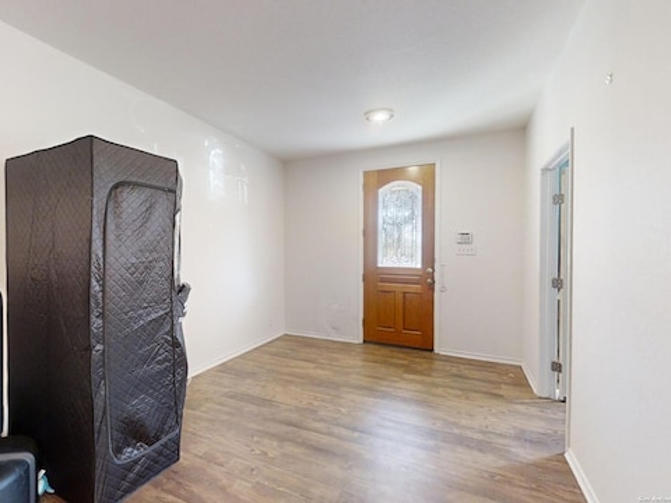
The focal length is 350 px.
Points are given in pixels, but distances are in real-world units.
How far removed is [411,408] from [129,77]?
333 centimetres

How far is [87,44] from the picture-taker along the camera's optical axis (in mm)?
2009

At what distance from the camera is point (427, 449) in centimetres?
231

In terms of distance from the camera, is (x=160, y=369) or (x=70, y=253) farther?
(x=160, y=369)

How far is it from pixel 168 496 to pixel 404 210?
3.74 metres

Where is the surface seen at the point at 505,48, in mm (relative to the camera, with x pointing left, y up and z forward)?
(-1039, 1276, 2368)

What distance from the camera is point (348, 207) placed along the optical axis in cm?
476

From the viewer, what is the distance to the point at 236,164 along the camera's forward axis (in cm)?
403

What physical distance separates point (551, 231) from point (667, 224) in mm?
1965

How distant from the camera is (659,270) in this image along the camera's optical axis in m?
1.30

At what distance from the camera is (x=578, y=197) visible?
2.15 metres

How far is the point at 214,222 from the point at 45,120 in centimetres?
182

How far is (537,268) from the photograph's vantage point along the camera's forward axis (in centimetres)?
323

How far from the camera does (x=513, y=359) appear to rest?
4072 mm

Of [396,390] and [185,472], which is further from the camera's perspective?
[396,390]

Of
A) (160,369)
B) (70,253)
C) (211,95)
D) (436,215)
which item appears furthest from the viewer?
(436,215)

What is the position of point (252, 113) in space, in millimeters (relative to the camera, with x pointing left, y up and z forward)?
(804, 1298, 3247)

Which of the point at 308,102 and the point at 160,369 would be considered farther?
the point at 308,102

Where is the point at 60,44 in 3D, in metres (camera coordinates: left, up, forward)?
(1.72, 1.30, 2.00)

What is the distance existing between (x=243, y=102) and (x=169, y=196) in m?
1.46

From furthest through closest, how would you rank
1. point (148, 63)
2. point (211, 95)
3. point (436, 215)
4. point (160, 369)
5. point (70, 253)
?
point (436, 215), point (211, 95), point (148, 63), point (160, 369), point (70, 253)

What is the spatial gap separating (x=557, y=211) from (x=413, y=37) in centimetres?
187

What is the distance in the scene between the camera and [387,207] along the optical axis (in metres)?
4.60
